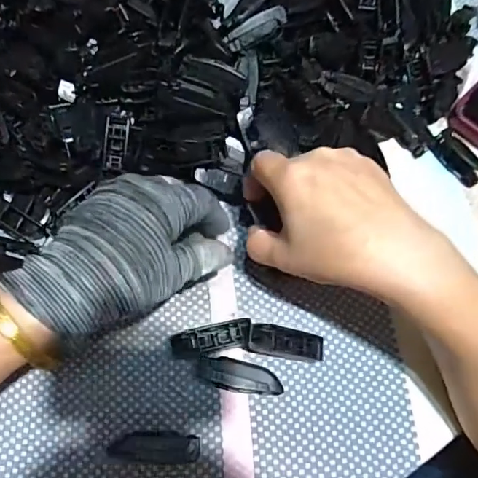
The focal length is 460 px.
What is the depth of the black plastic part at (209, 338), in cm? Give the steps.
Edge pixels: (170, 349), (249, 331)
Real span ≈ 5.5 cm
Span in pixels = √((249 - 170)² + (349 - 331)²) = 81 px
Depth = focal length · real span / span in pixels = 460 · 5.5 / 81 = 31.2 cm
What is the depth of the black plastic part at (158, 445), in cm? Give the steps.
Edge pixels: (107, 447), (200, 447)
Real span ≈ 5.9 cm
Span in pixels = 200 - 107 = 93 px
Depth = focal length · real span / span in pixels = 460 · 5.9 / 93 = 29.2 cm
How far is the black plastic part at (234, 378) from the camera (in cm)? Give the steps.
Edge pixels: (196, 366), (283, 388)
Real span ≈ 5.9 cm
Span in pixels = √((283 - 196)² + (388 - 366)²) = 90 px
Depth = focal length · real span / span in pixels = 460 · 5.9 / 90 = 30.2 cm
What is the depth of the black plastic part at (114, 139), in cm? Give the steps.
Edge pixels: (120, 113), (112, 172)
Real span ≈ 4.2 cm
Span in pixels = √((120 - 112)² + (172 - 113)²) = 60 px
Depth = focal length · real span / span in pixels = 460 · 4.2 / 60 = 32.2 cm
